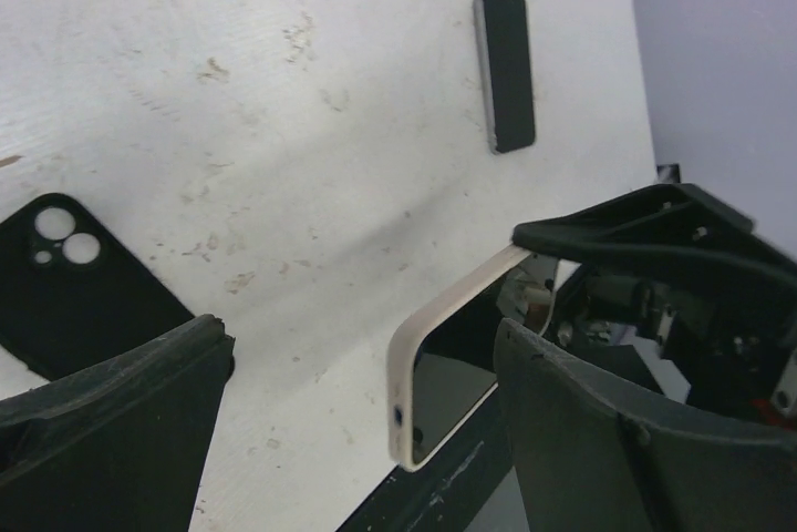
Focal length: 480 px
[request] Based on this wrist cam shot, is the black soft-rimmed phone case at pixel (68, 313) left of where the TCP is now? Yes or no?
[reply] Yes.
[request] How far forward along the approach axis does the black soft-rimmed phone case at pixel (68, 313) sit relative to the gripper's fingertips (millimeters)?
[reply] 62 mm.
